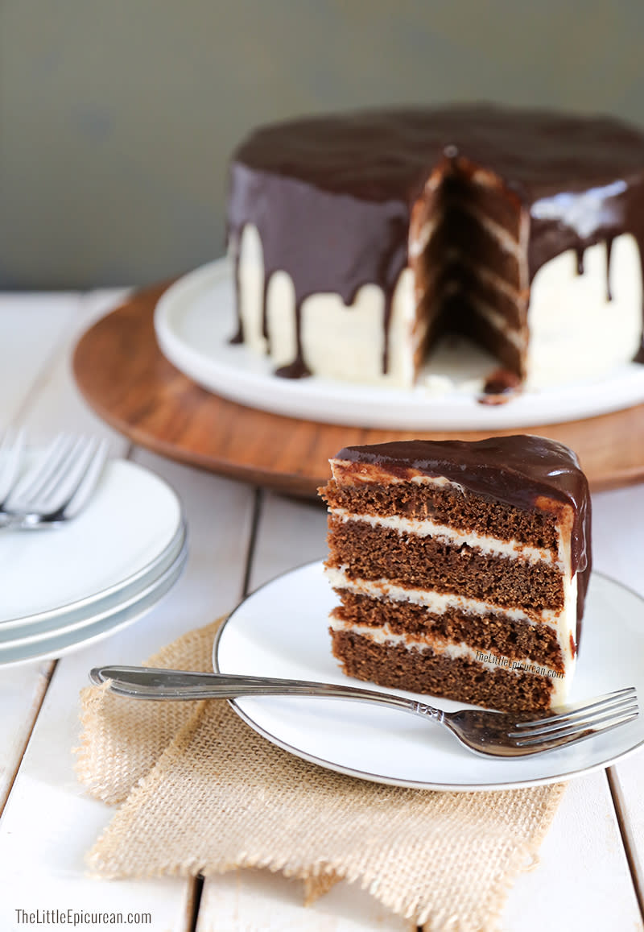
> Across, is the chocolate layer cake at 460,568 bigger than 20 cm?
No.
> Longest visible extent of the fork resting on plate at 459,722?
Roughly 18.2 cm at its longest.
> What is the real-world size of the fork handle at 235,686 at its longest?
Somewhere around 11.9 cm.
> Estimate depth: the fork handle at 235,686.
52.1 cm, roughly.
